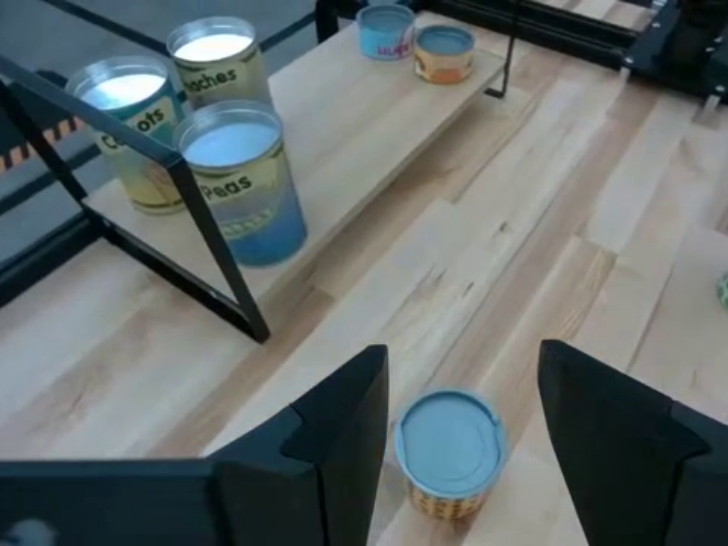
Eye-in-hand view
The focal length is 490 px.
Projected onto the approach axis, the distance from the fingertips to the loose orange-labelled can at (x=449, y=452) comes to 13.6 cm.
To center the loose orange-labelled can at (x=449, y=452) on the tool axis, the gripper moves 0.8 cm right and 13.6 cm down.
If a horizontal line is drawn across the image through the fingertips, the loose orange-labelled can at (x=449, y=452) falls below it.
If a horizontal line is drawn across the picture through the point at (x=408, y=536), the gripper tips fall above it.
